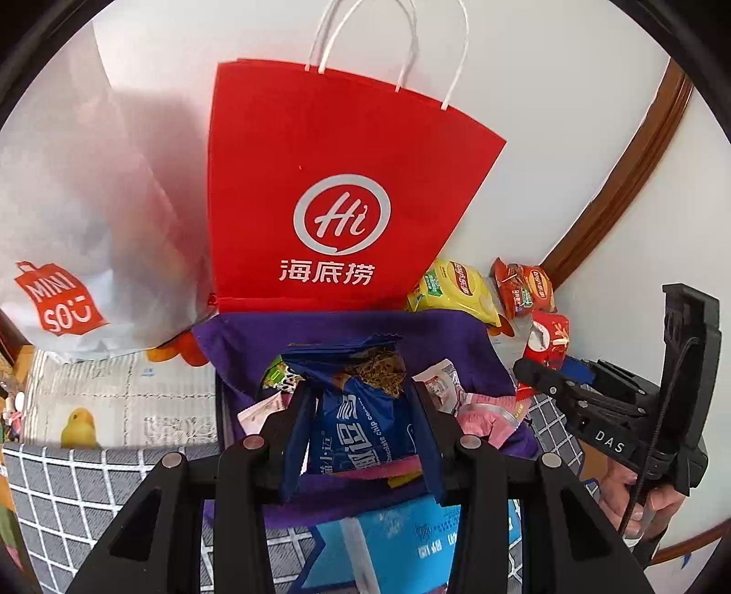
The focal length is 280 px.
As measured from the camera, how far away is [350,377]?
0.11 m

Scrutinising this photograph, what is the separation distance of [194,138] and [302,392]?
10.48 inches

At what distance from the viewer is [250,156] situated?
0.520ft

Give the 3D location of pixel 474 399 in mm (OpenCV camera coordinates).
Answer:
(127, 90, 282)

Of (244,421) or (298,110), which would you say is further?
(244,421)

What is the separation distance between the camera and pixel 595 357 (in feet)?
1.59

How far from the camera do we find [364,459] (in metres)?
0.11

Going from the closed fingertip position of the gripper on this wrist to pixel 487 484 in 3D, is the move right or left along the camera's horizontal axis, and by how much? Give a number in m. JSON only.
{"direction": "right", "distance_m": 0.033}

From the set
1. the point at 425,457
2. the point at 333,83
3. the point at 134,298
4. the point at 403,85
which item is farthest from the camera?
the point at 403,85

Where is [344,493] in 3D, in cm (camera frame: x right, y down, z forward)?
(-1.4, 15.9, 21.8)

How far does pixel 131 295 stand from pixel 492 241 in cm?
54.5

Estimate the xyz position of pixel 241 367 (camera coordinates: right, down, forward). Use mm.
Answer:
(-117, 49, 256)

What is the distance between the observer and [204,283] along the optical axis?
28.2cm

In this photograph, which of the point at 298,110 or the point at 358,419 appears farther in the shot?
the point at 298,110

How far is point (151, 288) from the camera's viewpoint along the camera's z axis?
196mm

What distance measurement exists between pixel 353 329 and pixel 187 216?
0.764 ft

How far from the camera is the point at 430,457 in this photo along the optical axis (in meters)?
0.08

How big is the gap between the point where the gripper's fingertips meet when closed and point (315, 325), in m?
0.19

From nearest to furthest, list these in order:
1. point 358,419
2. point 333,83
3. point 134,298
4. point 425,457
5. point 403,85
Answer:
point 425,457 → point 358,419 → point 333,83 → point 134,298 → point 403,85

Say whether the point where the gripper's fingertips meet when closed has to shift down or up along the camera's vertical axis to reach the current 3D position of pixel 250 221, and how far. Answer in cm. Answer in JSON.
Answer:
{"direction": "up", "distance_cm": 11.1}

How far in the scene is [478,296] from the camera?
42.8cm

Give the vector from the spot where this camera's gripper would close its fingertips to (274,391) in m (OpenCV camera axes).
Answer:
(-0.079, 0.033, 0.114)

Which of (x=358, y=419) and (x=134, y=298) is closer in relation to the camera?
(x=358, y=419)

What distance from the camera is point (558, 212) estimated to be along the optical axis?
17.34 inches

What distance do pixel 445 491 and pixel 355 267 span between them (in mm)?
237

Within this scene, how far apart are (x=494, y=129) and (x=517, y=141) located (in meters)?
0.05

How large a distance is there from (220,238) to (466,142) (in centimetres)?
21.6
